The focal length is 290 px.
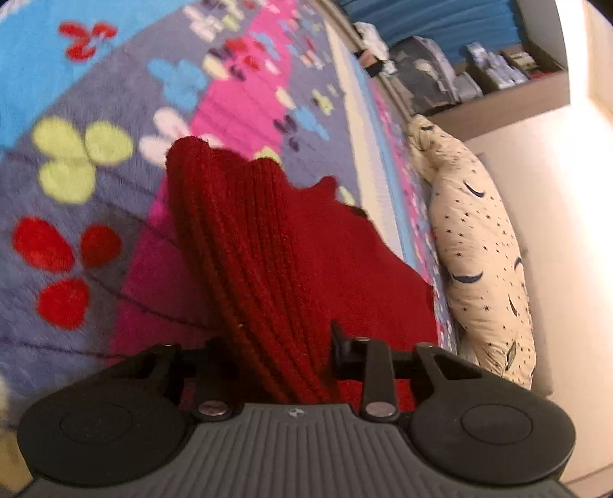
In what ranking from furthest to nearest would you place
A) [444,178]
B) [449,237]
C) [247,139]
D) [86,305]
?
[444,178] → [449,237] → [247,139] → [86,305]

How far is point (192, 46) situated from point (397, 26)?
2.635 metres

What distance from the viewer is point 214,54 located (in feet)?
0.882

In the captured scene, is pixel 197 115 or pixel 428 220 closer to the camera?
pixel 197 115

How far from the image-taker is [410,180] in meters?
1.172

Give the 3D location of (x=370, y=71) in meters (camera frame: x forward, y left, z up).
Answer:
(1.741, -0.527, 1.364)

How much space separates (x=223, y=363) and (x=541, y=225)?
7.885ft

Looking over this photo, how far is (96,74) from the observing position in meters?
0.137

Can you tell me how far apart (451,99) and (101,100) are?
2.614 metres

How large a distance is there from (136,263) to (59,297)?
0.053 metres

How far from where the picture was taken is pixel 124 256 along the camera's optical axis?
14.0cm

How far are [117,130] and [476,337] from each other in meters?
1.266

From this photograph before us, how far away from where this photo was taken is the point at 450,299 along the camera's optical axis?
107.6 cm

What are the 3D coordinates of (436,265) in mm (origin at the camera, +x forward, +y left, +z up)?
(1116, -588, -41)

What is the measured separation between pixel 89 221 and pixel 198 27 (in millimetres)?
296

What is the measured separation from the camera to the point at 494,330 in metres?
0.938

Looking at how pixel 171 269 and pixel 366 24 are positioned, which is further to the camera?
pixel 366 24

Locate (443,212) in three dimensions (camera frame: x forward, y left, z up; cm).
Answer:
(121.9, -68.4, 20.5)

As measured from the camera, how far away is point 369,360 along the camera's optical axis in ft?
0.281

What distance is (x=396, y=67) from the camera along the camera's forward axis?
192.5cm

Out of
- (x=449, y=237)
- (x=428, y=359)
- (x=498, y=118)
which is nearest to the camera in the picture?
(x=428, y=359)

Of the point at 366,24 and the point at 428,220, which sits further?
the point at 366,24

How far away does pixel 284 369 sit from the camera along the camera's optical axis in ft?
0.301
